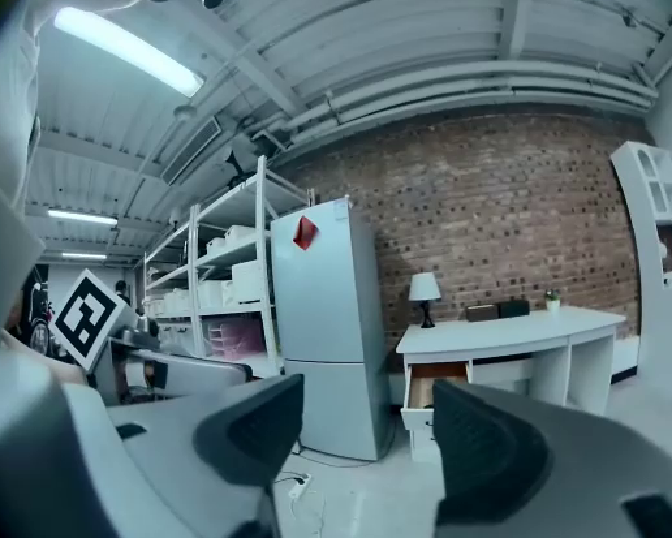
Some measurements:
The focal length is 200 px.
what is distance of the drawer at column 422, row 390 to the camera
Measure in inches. 32.0in
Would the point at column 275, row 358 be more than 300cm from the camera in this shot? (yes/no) no
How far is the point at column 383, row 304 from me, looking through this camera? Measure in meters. 1.447m
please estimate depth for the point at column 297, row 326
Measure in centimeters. 105.1cm
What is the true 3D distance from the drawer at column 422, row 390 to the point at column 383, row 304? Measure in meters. 0.721m
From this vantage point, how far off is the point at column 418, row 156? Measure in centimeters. 140.6cm
